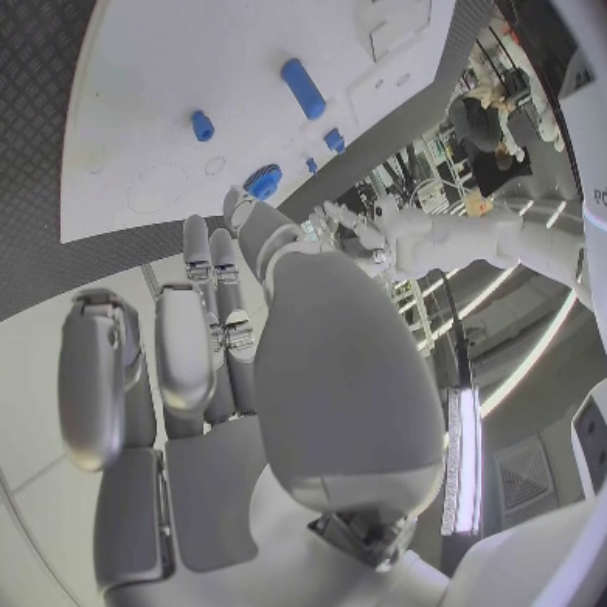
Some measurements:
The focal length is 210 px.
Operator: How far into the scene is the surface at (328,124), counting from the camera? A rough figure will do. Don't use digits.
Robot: twenty-four centimetres
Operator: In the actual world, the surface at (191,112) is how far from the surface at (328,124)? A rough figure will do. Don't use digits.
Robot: nineteen centimetres
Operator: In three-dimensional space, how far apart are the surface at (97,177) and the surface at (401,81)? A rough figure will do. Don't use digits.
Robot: thirty-five centimetres
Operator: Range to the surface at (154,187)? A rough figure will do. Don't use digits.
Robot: fifteen centimetres
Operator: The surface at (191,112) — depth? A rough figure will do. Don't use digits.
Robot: eleven centimetres
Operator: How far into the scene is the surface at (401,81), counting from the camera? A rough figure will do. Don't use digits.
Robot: twenty-one centimetres
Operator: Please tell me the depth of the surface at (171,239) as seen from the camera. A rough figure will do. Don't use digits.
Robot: twenty-eight centimetres
